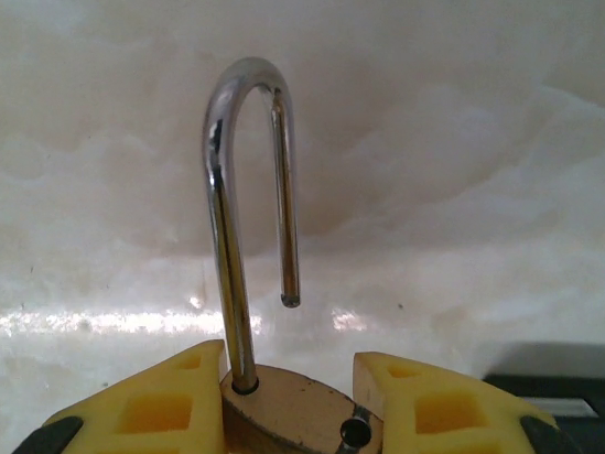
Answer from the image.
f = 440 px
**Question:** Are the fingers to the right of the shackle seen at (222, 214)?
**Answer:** yes

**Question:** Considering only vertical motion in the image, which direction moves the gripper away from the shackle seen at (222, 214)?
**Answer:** down

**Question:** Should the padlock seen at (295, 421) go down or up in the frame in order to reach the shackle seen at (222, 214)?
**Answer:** up

